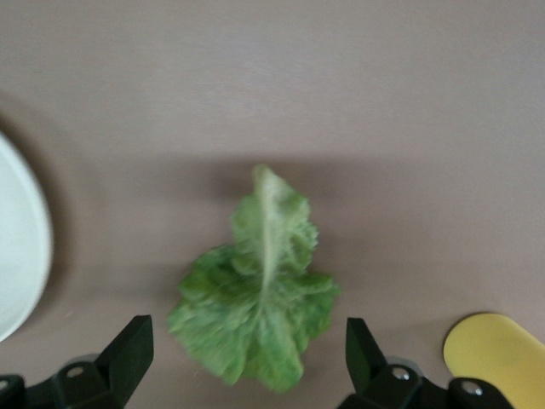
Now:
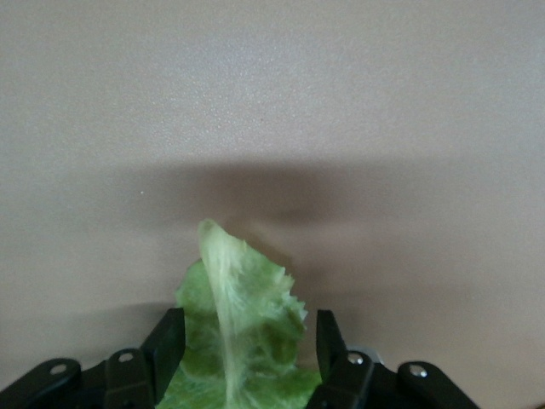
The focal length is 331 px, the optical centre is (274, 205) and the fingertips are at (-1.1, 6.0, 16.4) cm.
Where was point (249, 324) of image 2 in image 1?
[282, 235]
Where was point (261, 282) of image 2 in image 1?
[292, 208]
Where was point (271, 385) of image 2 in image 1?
[292, 279]
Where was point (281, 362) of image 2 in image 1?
[300, 263]
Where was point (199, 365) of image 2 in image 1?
[246, 264]
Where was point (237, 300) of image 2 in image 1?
[276, 217]
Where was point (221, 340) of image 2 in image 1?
[263, 245]
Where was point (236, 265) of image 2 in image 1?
[277, 195]
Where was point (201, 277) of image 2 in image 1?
[251, 205]
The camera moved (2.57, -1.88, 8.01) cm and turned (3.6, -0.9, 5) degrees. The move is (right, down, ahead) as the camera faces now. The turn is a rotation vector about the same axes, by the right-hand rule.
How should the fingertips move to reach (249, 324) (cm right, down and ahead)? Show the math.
Match in image 1: (282, 235)
Lens distortion: small
Corrected for the turn = (282, 235) rotated by (-3.6, 0.9, -5) degrees = (291, 255)
Parallax in y = 255 - 324 = -69 px
Pixels from centre = 255 - 205 = 50 px
Depth = (focal length * move down - pixels from centre * move ahead) / parallax = (331 * (-1.88) - 50 * 8.01) / (-69) = (-622.28 - 400.5) / (-69) = -1022.78 / (-69) = 14.8 cm
Right of the camera = (x - centre x) * depth / focal length = (249 - 274) * 14.8 / 331 = -1.1 cm
Down from the camera = (y - centre y) * depth / focal length = (324 - 205) * 14.8 / 331 = 5.3 cm
Offset = (right, down, depth) - fingertips = (-1.1, 5.3, 14.8) - (-1.1, 6.0, 16.4) = (0.0, -0.7, -1.6) cm
Is that point where the fingertips would close? yes
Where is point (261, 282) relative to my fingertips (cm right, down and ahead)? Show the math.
Match in image 1: (292, 208)
Lens distortion: small
Corrected for the turn = (292, 208) rotated by (-3.6, 0.9, -5) degrees = (298, 227)
Parallax in y = 227 - 282 = -55 px
Pixels from centre = 227 - 205 = 22 px
Depth = (focal length * move down - pixels from centre * move ahead) / parallax = (331 * (-1.88) - 22 * 8.01) / (-55) = (-622.28 - 176.22) / (-55) = -798.5 / (-55) = 14.5 cm
Right of the camera = (x - centre x) * depth / focal length = (261 - 274) * 14.5 / 331 = -0.6 cm
Down from the camera = (y - centre y) * depth / focal length = (282 - 205) * 14.5 / 331 = 3.4 cm
Offset = (right, down, depth) - fingertips = (-0.6, 3.4, 14.5) - (-1.1, 6.0, 16.4) = (0.5, -2.6, -1.9) cm
Is that point where the fingertips would close? no
